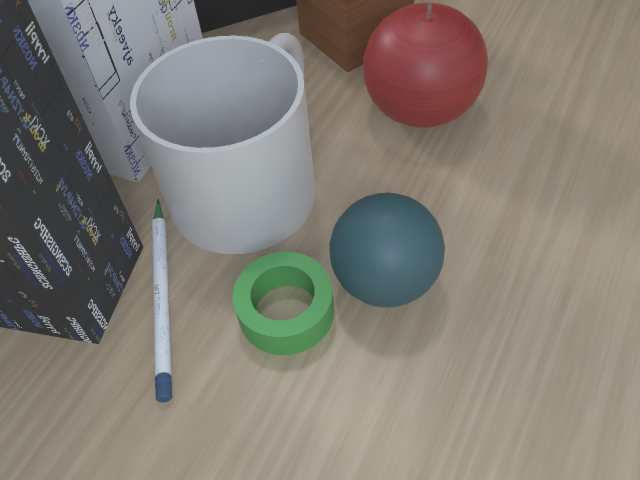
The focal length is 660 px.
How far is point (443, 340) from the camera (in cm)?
32.5
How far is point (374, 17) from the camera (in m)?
0.433
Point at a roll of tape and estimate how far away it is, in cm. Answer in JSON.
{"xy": [281, 276], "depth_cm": 34.3}
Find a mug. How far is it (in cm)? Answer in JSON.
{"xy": [225, 110], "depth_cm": 39.0}
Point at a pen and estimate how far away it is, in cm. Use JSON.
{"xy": [161, 309], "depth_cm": 33.8}
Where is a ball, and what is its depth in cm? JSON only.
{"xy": [387, 250], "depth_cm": 29.7}
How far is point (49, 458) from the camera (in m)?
0.302
